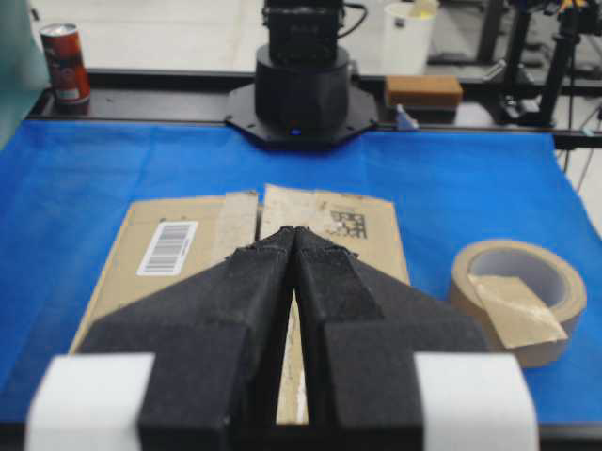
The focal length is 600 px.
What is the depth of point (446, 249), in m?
0.59
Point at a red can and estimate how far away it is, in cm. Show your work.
Pixel: (64, 62)
Edge pixels: (57, 24), (74, 104)
Size in the image = sqrt((74 - 57)^2 + (104 - 24)^2) = 82 px
Real size ≈ 12.0 cm
Distance from the camera = focal length * real size / size in the image = 600 * 12.0 / 82 = 87.8 cm
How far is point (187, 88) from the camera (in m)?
0.95
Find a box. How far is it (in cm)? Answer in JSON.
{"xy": [188, 247], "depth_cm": 40.7}
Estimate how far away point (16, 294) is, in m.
0.53
